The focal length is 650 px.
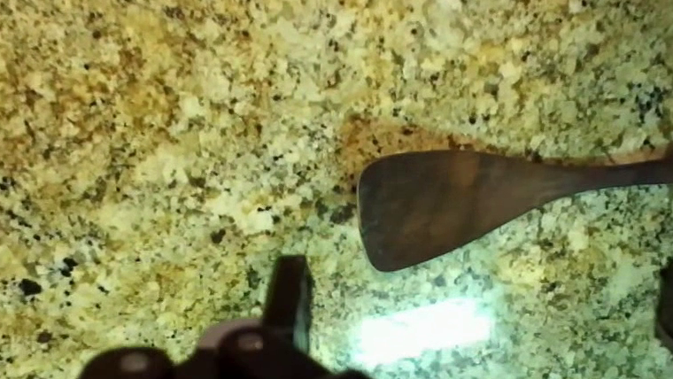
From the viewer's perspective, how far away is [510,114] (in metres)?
0.402

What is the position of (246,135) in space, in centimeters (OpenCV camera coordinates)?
(-5.3, -3.2, 39.3)

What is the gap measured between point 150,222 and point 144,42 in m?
0.106

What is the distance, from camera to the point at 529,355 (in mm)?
447

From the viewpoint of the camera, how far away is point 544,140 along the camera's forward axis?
1.336ft

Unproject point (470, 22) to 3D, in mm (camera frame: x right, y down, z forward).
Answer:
(79, -98, 386)

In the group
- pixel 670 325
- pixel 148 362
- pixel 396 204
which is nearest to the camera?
pixel 148 362

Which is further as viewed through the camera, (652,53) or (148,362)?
(652,53)

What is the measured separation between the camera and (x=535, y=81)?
397 millimetres

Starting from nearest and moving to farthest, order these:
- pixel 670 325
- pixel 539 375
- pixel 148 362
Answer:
pixel 148 362, pixel 670 325, pixel 539 375

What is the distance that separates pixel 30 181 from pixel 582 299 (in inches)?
14.18

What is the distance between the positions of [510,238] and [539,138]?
6.8cm

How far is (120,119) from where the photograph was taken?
38.4 cm

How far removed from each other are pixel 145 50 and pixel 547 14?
0.234 metres

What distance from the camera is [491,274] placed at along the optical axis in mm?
428

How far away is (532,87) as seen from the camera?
0.398m

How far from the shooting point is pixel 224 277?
16.33 inches

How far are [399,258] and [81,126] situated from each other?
20.1 centimetres

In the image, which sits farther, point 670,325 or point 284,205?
point 284,205

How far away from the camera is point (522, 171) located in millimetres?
404

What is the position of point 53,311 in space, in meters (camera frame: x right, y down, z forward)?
(-0.177, 0.077, 0.411)

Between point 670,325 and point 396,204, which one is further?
point 396,204

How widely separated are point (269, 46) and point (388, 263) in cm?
14.5
